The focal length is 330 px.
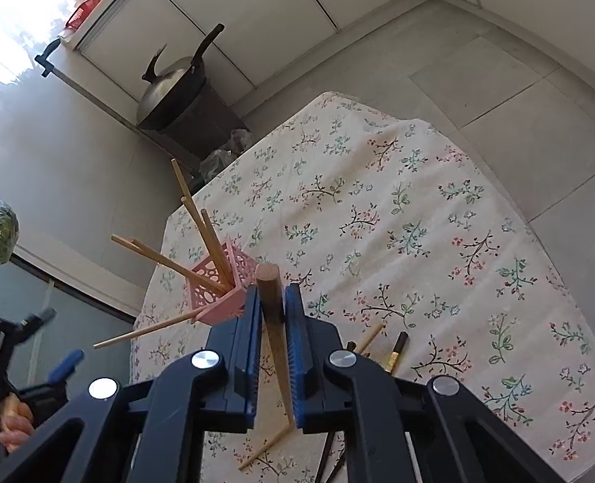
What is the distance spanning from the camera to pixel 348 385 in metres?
0.07

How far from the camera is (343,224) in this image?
1.367ft

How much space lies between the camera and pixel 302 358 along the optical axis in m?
0.08

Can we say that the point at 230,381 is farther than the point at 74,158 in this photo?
No

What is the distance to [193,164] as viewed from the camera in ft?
3.69

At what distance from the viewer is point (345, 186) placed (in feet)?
1.46

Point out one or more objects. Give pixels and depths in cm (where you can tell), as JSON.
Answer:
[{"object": "pink holder", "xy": [222, 290]}, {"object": "wooden chopstick", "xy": [273, 333]}, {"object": "stand", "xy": [199, 122], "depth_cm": 99.9}]

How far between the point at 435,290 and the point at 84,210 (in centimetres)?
83.3

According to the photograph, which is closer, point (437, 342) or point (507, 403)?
point (507, 403)

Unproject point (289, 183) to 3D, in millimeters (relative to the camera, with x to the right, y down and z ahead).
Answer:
(-12, -88, 502)

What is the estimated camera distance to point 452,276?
302 millimetres

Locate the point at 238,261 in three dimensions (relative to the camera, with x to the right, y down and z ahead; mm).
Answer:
(-65, 22, 363)

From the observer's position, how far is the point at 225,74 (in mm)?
1145

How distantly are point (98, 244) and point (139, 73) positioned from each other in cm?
73.4

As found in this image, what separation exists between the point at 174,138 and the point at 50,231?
0.54 meters

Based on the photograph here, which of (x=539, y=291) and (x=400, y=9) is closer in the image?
(x=539, y=291)

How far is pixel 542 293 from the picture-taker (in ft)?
0.78

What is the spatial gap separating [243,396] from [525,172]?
0.69 meters
